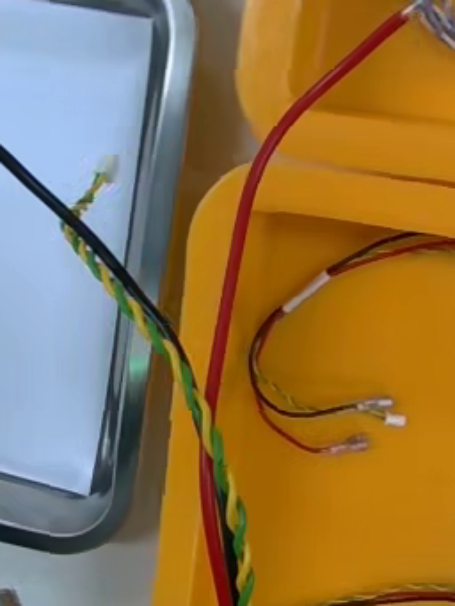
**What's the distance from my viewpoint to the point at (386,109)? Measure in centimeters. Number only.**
27.4

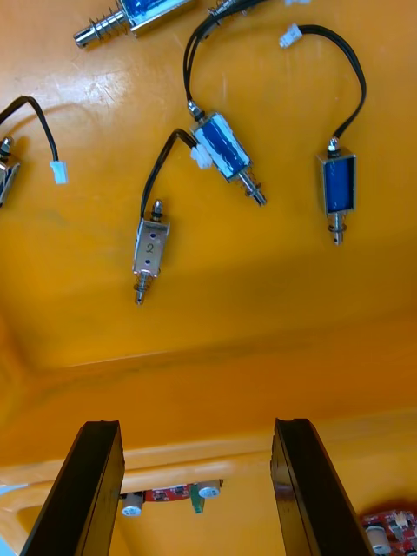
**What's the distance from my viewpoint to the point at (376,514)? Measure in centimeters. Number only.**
29.3

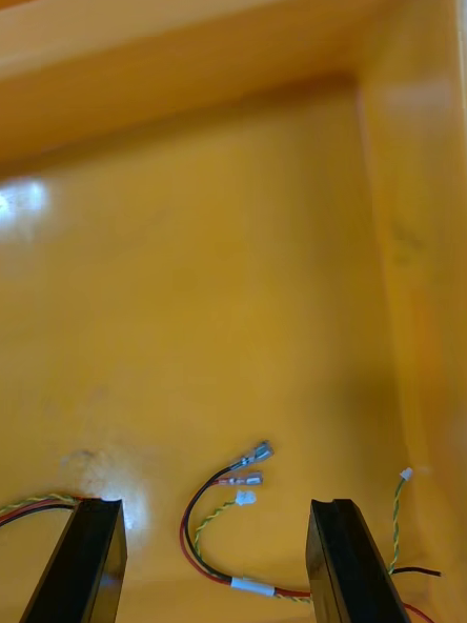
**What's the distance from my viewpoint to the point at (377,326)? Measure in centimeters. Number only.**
18.8

